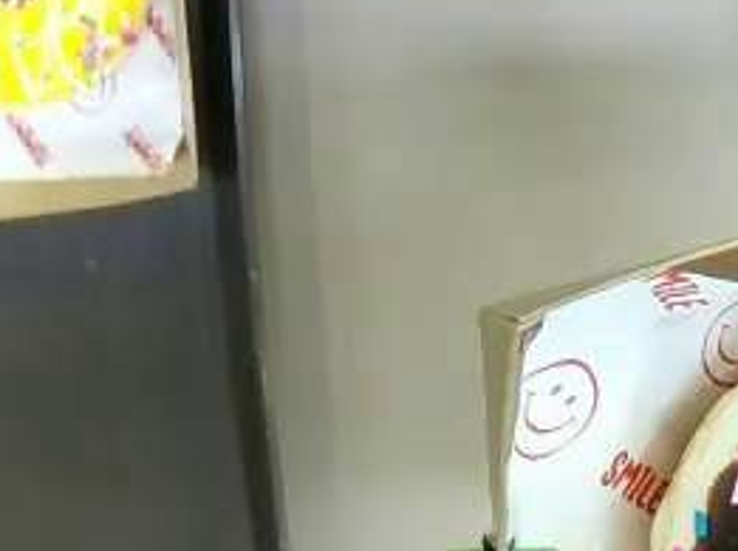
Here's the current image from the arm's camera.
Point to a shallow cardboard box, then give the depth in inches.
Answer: 603,397, 6.2 inches
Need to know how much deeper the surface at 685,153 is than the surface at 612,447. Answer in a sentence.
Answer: The gap is 7.4 inches.
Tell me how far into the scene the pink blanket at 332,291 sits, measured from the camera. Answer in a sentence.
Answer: This photo doesn't show any pink blanket.
